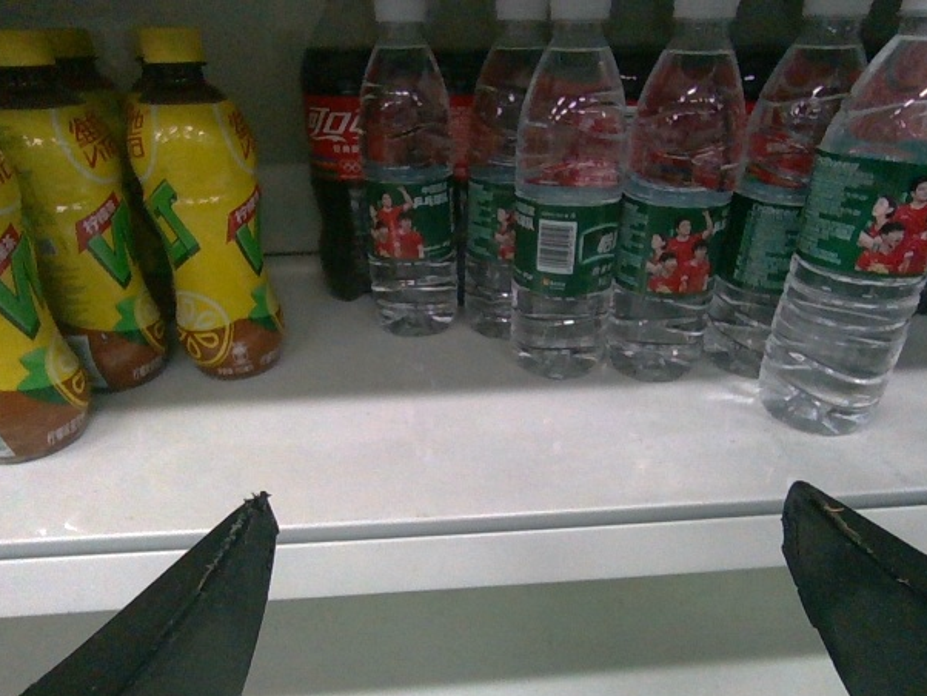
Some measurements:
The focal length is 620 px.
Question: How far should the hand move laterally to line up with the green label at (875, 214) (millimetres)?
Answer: right by 180 millimetres

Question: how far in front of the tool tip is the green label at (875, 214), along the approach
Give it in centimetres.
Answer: ~20.7 centimetres

